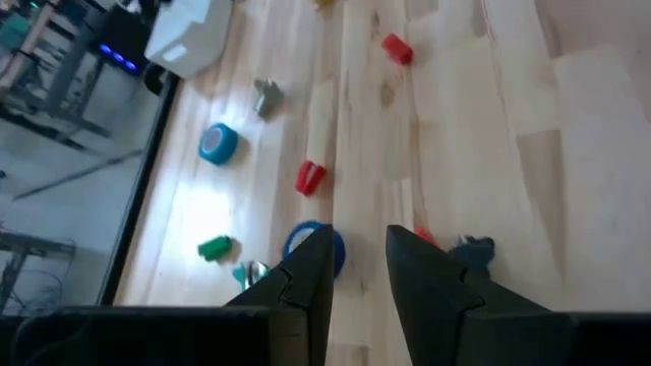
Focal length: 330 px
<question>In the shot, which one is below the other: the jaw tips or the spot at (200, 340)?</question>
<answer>the spot at (200, 340)</answer>
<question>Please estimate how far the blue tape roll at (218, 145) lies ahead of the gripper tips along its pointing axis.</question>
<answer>0.379 m</answer>
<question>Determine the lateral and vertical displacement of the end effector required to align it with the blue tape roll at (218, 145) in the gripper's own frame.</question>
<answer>left by 0.173 m, down by 0.055 m</answer>
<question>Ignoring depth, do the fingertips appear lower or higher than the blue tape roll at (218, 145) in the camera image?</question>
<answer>lower</answer>
